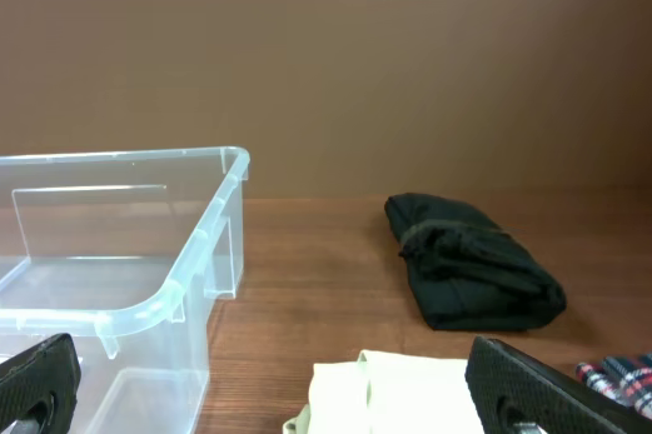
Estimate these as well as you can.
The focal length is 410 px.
What's the hand-relative offset to the plaid cloth @ (x=643, y=382)? Give it in inches. Answer: 8.9 inches right, 5.3 inches down and 4.5 inches forward
Find the gripper displacement, left-right and up-down in the camera view, that aligns it with the white cloth @ (x=388, y=394). Give it in inches. Answer: 2.3 inches right and 4.5 inches down
Along the approach direction, how far must the gripper still advance to reach the white cloth @ (x=388, y=394)? Give it in inches. Answer: 3.5 inches
